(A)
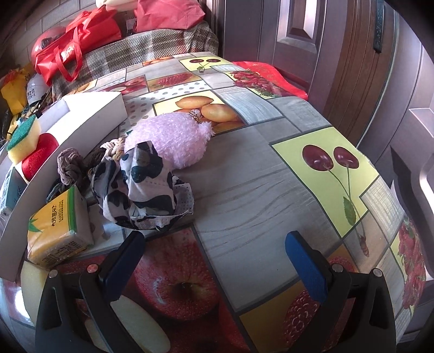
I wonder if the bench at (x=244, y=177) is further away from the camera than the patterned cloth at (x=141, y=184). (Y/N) Y
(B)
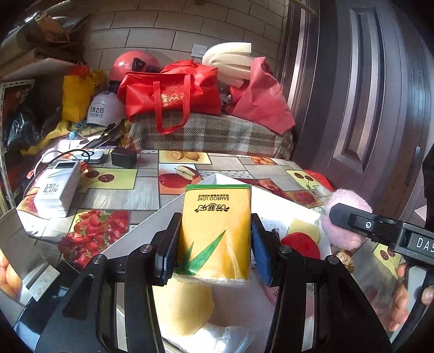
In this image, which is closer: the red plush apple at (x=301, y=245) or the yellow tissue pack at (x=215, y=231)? the yellow tissue pack
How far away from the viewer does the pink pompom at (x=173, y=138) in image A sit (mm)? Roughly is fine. about 121 mm
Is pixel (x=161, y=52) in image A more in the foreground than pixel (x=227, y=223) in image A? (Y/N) N
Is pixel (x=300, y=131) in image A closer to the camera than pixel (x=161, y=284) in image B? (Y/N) N
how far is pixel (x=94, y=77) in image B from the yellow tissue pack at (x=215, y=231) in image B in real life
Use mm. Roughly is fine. about 878 mm
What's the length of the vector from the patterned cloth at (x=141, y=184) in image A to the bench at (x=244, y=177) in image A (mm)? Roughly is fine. about 90 mm
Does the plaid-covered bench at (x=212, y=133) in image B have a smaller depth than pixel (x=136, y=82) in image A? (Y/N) N
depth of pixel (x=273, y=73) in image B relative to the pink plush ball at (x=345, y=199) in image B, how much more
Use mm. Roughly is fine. about 744 mm
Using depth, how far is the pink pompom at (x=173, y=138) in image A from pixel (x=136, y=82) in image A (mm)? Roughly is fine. about 313 mm
